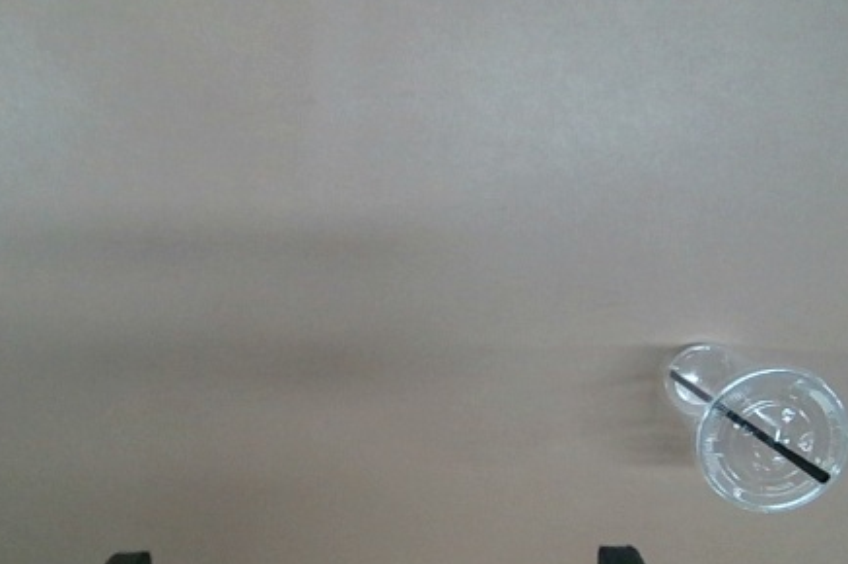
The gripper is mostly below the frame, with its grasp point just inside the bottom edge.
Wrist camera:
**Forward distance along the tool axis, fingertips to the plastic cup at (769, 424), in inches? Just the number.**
12.6

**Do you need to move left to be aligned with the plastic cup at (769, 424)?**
no

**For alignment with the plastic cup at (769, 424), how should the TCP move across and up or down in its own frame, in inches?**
right: 9.4, then down: 2.7

